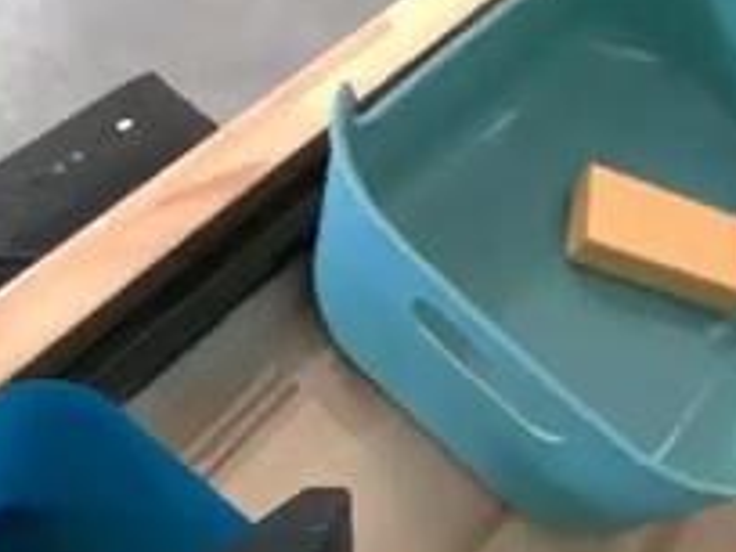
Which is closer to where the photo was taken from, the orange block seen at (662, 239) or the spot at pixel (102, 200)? The orange block seen at (662, 239)
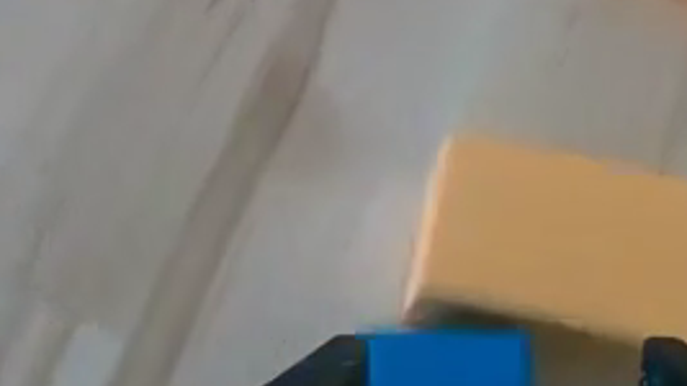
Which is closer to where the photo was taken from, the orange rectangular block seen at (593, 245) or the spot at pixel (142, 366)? The orange rectangular block seen at (593, 245)
